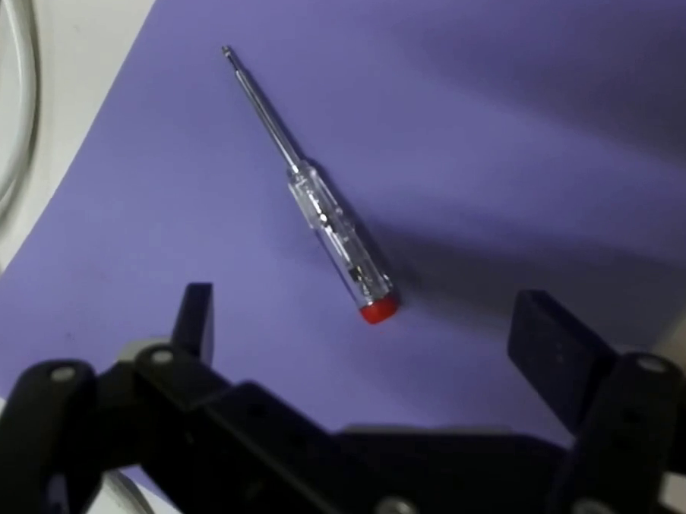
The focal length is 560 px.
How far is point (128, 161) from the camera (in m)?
0.268
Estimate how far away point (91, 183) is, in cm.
27.4
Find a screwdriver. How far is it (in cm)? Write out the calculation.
Position in the image: (338, 232)
Edge pixels: (227, 45), (388, 317)
Size in pixels = √((388 − 227)² + (317 − 45)²) = 316 px
Real size ≈ 14.0 cm
Depth = focal length × real size ÷ size in pixels = 560 × 14.0 ÷ 316 = 24.8 cm
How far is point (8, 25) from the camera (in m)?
0.281
